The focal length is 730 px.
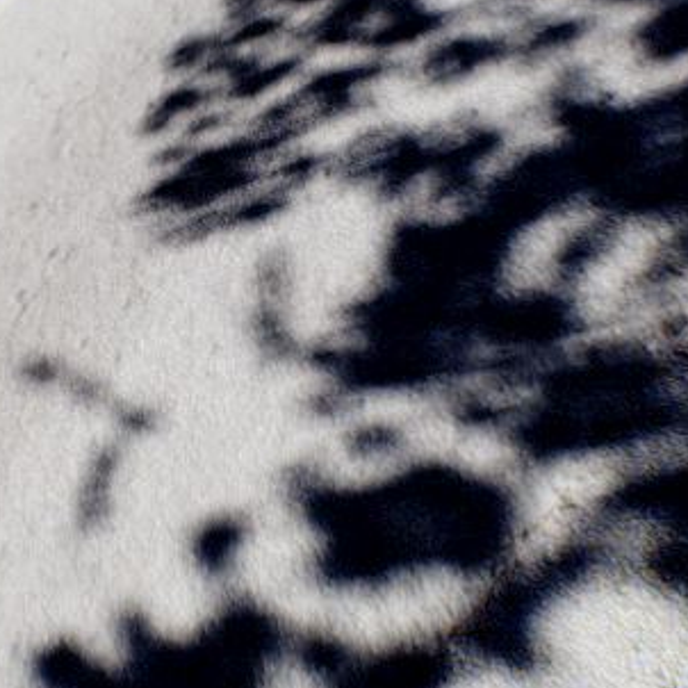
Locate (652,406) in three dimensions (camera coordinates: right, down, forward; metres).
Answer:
(0.83, 0.15, 2.23)

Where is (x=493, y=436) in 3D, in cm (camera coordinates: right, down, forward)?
(42, 25, 234)

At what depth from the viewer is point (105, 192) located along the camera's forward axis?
320cm

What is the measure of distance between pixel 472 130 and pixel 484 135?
5 cm

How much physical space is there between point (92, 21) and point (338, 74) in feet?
5.44

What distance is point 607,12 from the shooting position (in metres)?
2.66

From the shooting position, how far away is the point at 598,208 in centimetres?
245

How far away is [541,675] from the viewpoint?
213 cm

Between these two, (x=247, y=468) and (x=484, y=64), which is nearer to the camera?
(x=247, y=468)

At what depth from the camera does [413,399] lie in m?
2.44

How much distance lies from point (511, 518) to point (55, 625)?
1.58 meters

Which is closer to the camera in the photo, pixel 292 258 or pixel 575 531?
pixel 575 531

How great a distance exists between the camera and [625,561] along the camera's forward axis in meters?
2.15

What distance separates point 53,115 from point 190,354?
1.71m

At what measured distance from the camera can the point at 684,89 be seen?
248 centimetres

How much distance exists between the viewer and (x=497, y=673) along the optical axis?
7.07 ft

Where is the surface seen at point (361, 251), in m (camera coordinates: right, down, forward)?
(0.05, -0.35, 2.67)

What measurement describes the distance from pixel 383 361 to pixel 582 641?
92cm

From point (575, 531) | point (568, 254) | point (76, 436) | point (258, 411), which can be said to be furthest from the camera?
point (76, 436)

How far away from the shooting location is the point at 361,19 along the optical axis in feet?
9.93

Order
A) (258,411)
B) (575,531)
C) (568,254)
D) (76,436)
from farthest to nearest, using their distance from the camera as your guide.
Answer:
(76,436), (258,411), (568,254), (575,531)

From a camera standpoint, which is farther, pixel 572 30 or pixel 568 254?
pixel 572 30

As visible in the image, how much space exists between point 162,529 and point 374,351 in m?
0.95
